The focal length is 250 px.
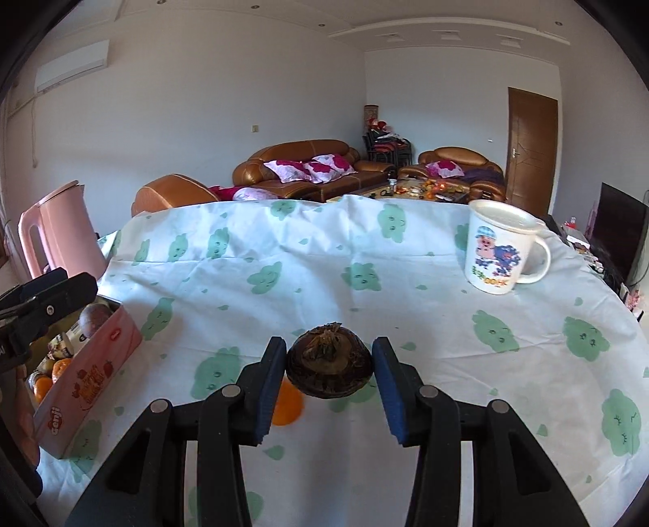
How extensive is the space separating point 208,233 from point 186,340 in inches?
9.22

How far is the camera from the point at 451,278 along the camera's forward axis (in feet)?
0.98

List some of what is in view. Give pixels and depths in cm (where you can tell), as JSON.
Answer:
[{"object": "pink tin", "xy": [87, 377]}, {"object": "pink kettle", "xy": [61, 227]}, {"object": "orange", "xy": [289, 403], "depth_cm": 14.5}, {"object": "bench", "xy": [406, 308], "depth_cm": 25.3}, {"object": "cartoon mug", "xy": [501, 247], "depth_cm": 22.7}]

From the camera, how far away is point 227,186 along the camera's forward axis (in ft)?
8.25

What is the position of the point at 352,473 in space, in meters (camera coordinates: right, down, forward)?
(0.015, 0.119, 0.118)

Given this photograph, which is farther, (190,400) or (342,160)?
(342,160)

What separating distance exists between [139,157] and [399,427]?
264.3cm

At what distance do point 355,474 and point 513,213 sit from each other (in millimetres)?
332

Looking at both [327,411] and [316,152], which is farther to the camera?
[316,152]

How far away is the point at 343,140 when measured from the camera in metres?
3.70

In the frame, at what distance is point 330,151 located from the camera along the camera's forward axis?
10.301ft

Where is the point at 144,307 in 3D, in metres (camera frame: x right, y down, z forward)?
(-0.245, 0.037, 0.267)

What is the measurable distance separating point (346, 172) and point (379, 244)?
2901 mm

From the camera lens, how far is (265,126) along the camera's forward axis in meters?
2.59

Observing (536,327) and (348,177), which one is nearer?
(536,327)

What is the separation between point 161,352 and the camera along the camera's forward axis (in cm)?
20.8

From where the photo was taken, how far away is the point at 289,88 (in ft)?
8.49

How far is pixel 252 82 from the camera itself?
7.149ft
